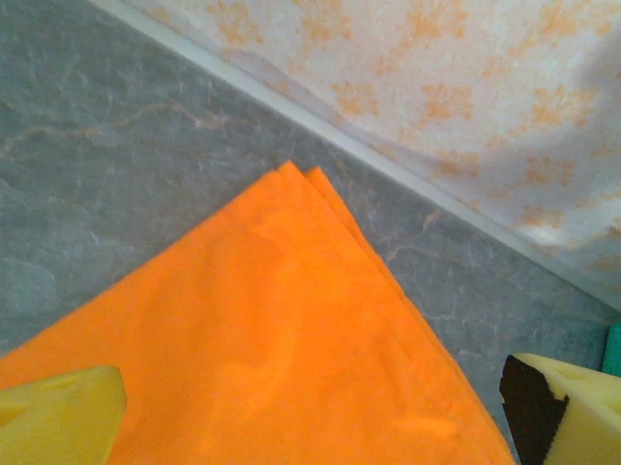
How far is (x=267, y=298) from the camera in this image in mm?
337

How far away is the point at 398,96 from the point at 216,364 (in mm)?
304

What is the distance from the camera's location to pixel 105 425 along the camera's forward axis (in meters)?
0.087

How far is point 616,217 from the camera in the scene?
0.433 metres

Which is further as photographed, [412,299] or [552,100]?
[412,299]

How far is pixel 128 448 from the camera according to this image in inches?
10.74

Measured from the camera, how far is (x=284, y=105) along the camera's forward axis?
0.417 meters

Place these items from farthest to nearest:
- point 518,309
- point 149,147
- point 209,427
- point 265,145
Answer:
point 518,309
point 265,145
point 149,147
point 209,427

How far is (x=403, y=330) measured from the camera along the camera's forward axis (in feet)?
1.248

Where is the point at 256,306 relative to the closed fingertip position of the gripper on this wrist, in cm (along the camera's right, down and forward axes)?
(-4.4, 2.9, 23.7)

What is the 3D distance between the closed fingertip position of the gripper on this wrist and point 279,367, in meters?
0.247

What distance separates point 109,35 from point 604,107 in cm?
44.5

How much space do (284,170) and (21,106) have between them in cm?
22.9

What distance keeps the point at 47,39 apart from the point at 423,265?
43.2 cm

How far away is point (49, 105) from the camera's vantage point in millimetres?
323

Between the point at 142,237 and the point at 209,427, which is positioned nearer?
the point at 209,427

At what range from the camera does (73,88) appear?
33.4 centimetres

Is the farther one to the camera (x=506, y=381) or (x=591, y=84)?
(x=591, y=84)

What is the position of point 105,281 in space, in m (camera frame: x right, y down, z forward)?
(-0.164, 0.039, 0.310)

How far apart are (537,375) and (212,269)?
0.282m

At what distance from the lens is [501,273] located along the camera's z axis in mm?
482

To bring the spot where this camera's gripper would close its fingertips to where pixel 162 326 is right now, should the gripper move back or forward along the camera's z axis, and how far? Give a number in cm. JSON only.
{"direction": "forward", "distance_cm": 20.9}

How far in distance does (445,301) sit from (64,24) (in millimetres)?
475

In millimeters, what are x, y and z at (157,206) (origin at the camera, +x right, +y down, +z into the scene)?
(-132, -24, 339)

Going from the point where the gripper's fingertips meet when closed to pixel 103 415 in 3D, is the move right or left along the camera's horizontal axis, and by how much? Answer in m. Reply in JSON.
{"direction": "left", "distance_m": 0.047}

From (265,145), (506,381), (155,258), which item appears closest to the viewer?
(506,381)

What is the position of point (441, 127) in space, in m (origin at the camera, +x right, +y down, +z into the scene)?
(0.143, -0.112, 0.401)
